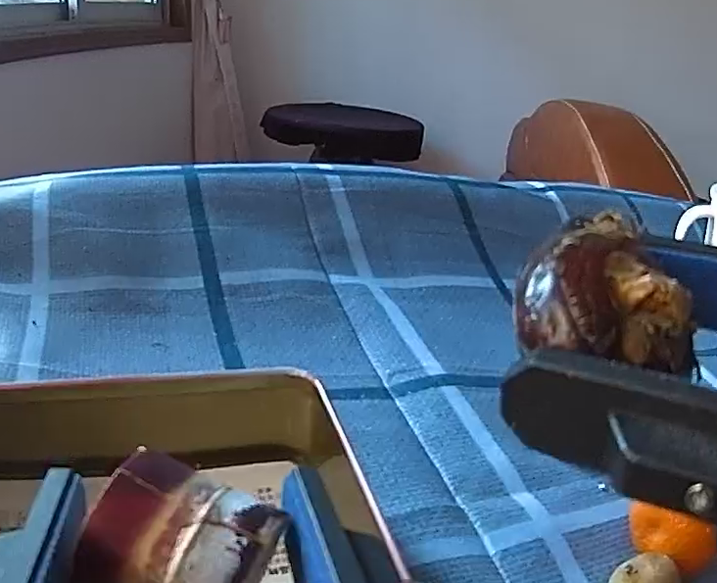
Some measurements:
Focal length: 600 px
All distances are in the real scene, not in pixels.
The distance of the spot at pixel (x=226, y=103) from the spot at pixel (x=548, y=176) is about 1.30 m.
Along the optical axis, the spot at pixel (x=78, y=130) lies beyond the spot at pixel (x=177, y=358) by 1.27 m.
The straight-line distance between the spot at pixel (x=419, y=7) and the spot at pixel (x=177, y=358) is 2.38 m.
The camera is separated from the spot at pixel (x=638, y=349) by 0.10 m.
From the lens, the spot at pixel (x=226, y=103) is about 2.30 m away.
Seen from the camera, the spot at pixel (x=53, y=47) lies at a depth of 1.37 m.
